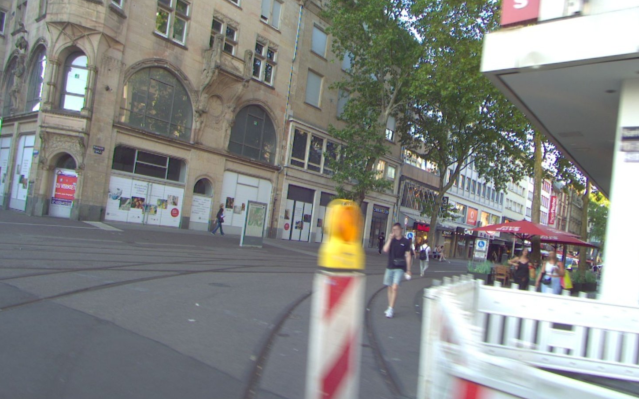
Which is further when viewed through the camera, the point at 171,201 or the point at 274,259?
the point at 171,201

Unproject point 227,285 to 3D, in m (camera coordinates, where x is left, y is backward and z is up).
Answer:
(2.14, -10.28, -1.95)

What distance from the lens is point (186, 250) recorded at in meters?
19.1

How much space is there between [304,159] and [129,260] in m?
22.0

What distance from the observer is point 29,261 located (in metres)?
10.4

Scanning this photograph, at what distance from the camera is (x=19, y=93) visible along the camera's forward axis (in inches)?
1036

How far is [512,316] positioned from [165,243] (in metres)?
18.2

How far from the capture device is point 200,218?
1102 inches

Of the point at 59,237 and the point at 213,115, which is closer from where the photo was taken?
the point at 59,237

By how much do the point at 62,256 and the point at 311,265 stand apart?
1043cm

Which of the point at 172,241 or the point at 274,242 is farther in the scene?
the point at 274,242

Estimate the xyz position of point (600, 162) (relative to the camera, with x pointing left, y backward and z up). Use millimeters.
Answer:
(-7233, -10848, 923)

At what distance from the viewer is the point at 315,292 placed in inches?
442

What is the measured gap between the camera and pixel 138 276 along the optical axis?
10.2 meters

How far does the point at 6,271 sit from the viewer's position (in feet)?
28.8

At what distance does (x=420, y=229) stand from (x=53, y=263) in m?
41.2

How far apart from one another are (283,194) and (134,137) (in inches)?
451

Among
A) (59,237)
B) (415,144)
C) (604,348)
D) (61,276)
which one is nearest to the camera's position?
(604,348)

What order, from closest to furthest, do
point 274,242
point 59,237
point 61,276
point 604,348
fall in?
point 604,348, point 61,276, point 59,237, point 274,242

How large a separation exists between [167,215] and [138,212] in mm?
1735

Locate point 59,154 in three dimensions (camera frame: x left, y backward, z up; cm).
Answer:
(1291, -2264, 214)

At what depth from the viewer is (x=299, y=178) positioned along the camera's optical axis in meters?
33.7

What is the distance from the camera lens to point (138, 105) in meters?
24.9
